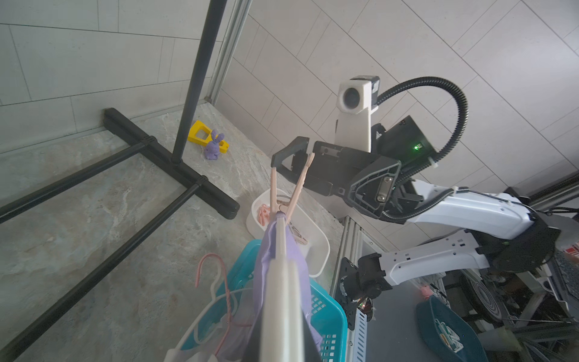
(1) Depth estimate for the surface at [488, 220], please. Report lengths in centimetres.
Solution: Roughly 33.8 centimetres from the viewpoint.
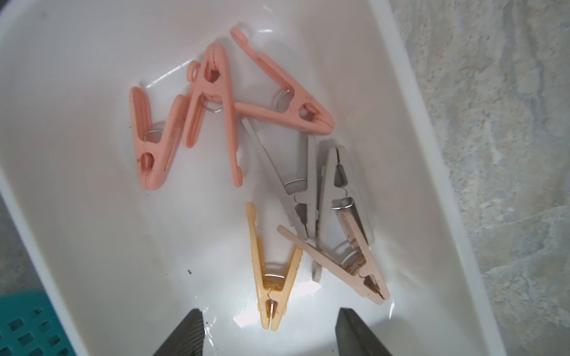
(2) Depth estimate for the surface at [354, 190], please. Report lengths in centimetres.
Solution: Roughly 13.4 centimetres from the viewpoint.
